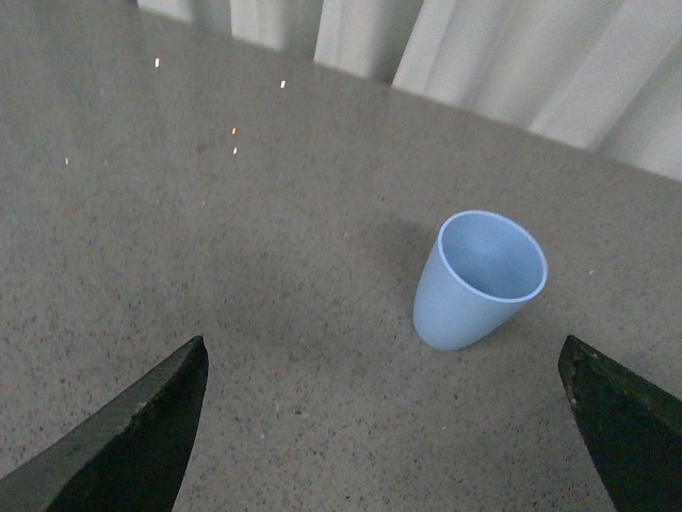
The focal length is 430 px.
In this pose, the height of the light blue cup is 4.0 inches.
